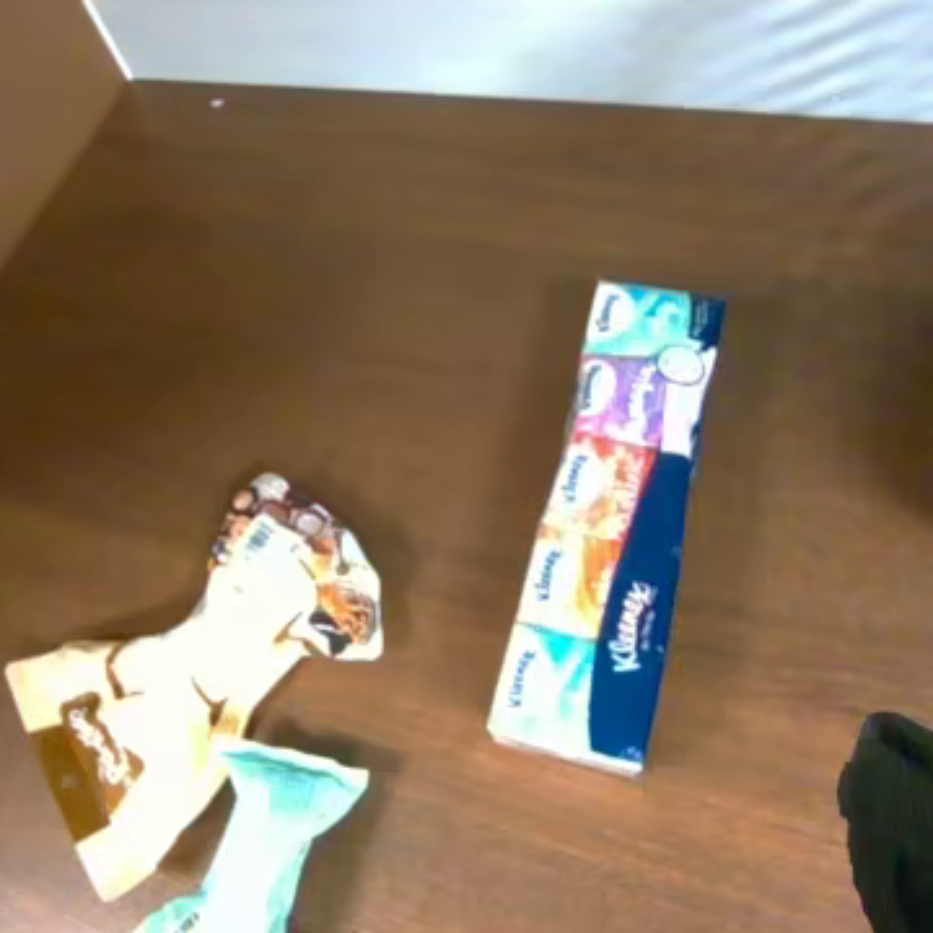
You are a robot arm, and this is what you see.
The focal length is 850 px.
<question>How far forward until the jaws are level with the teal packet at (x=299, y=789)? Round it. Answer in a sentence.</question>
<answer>The along-axis distance from the fingertips to the teal packet at (x=299, y=789) works out to 24 centimeters.</answer>
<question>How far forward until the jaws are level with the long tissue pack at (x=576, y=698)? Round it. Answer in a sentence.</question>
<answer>The along-axis distance from the fingertips to the long tissue pack at (x=576, y=698) works out to 24 centimeters.</answer>
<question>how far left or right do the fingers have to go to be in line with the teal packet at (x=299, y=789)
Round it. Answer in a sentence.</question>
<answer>Seen from the wrist camera, the teal packet at (x=299, y=789) is offset from the fingertips by 7 centimeters to the left.</answer>
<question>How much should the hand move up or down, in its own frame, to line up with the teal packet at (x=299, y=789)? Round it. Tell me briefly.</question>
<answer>It's 26 centimeters down in the gripper's frame.</answer>
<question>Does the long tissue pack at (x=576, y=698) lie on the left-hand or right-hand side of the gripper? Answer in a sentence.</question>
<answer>Horizontally, the long tissue pack at (x=576, y=698) is offset from the gripper to the right.</answer>
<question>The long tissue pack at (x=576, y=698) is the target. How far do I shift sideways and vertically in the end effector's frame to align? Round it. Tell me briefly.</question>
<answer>Move 6 centimeters to the right and 20 centimeters down.</answer>
